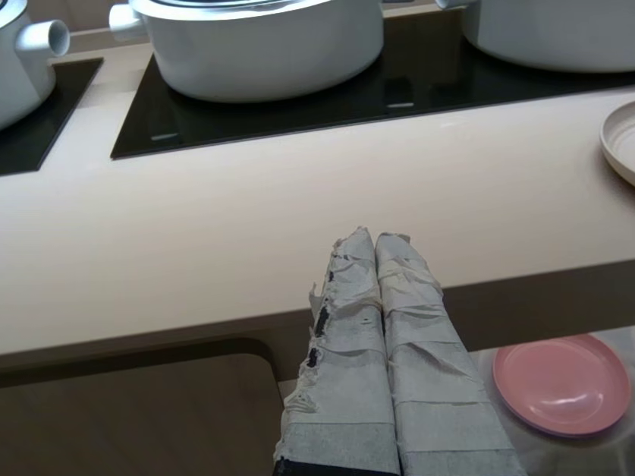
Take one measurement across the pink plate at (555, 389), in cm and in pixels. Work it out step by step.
Actual size ≈ 18.8 cm
Edges: (503, 397), (628, 378)
Apparent size = sqrt((628 - 503)^2 + (397 - 378)^2) = 126 px
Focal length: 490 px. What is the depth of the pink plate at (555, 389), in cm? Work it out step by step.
Distance from the camera = focal length * actual size / apparent size = 490 * 18.8 / 126 = 73.1 cm
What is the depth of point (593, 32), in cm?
54.0
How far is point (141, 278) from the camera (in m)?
0.400
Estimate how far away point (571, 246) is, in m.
0.380
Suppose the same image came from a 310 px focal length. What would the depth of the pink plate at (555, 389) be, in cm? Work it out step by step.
Distance from the camera = focal length * actual size / apparent size = 310 * 18.8 / 126 = 46.3 cm
